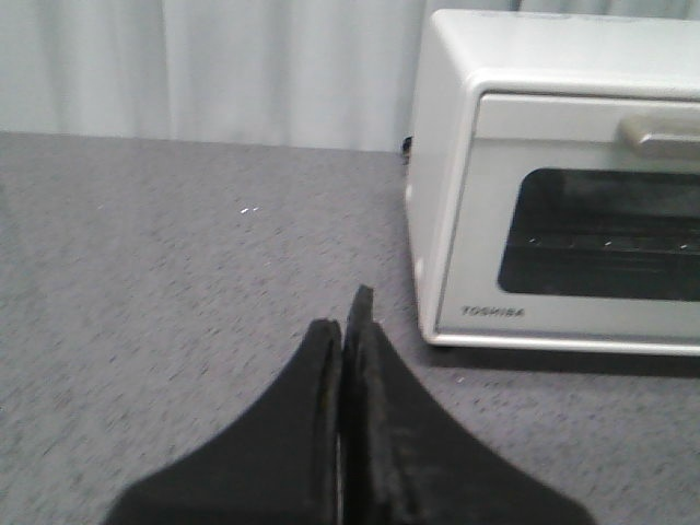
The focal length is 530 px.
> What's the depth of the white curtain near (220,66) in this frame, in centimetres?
Roughly 66.1 cm
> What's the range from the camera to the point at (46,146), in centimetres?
Roughly 68.1 cm
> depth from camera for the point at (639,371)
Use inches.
Roughly 15.0 in
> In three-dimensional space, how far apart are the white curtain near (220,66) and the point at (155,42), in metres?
Roughly 0.079 m
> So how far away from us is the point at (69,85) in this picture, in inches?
Roughly 26.7 in
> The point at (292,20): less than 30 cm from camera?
No
